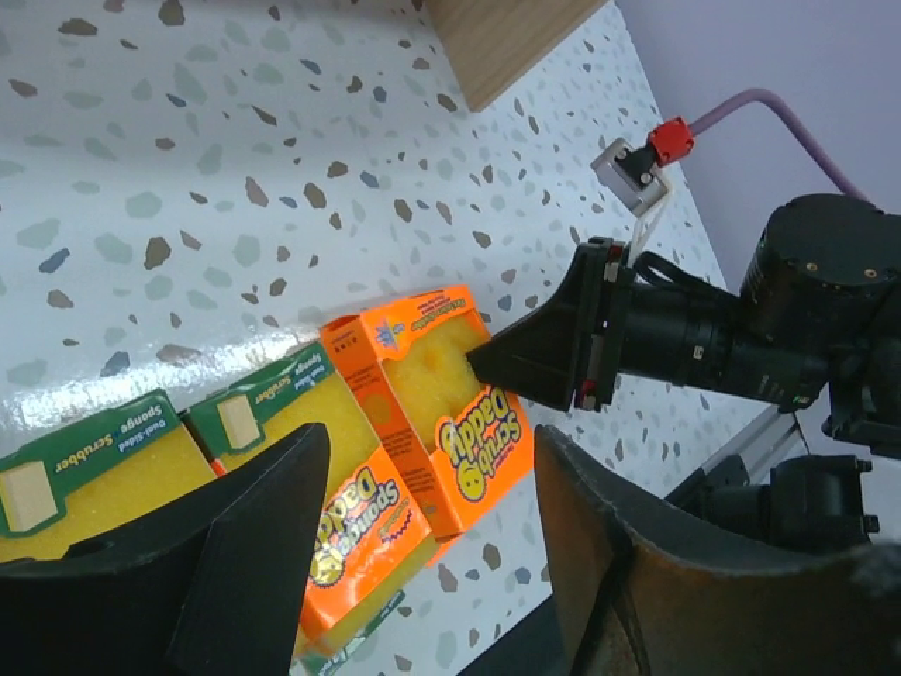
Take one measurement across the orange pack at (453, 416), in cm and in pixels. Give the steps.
Actual size ≈ 13.6 cm
Edges: (387, 304), (501, 497)
Apparent size = √((501 - 387)² + (497 - 304)²) = 224 px
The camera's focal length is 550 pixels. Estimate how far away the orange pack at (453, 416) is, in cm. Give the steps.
Distance = focal length × actual size / apparent size = 550 × 13.6 / 224 = 33.4 cm
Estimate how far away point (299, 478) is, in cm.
11.9
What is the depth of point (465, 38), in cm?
47.5
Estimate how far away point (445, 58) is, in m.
0.491
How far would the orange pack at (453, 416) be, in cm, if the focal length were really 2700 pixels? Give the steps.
Distance = focal length × actual size / apparent size = 2700 × 13.6 / 224 = 163.9 cm
